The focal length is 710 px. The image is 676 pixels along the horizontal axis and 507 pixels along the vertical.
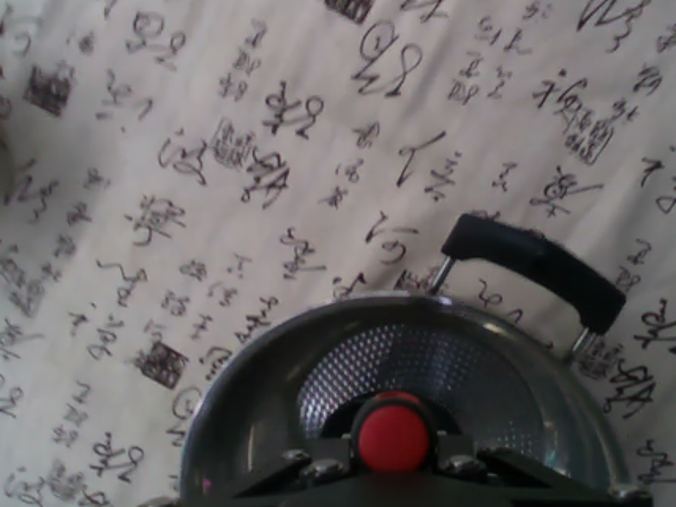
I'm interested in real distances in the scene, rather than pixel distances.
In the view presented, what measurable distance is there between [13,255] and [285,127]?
237 millimetres

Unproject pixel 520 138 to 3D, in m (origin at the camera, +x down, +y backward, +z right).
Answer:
(-0.079, -0.478, 0.124)

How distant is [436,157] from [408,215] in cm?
4.5

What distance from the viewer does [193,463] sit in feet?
1.553

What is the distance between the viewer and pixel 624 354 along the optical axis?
490 mm

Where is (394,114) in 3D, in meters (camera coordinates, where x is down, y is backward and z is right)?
(-0.096, -0.492, 0.039)

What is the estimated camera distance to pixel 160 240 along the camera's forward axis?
1.797ft

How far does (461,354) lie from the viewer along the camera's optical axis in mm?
512

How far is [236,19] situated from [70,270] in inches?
9.00

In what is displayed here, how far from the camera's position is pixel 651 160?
1.514 ft

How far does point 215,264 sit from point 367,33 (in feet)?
0.658

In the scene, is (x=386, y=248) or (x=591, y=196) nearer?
(x=591, y=196)

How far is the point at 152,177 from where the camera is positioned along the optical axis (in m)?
0.539

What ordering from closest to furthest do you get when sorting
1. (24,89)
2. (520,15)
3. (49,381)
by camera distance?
(520,15), (24,89), (49,381)

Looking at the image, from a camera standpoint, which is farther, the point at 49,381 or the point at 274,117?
the point at 49,381

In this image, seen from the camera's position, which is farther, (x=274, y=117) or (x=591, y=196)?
(x=274, y=117)

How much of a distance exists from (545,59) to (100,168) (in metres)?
0.329

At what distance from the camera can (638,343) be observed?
0.486 meters

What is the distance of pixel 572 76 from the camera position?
46.3cm

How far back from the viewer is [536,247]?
38.1cm

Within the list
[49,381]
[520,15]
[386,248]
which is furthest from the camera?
[49,381]

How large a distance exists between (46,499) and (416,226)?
1.250 ft

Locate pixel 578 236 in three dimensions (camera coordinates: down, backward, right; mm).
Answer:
(-12, -481, 166)
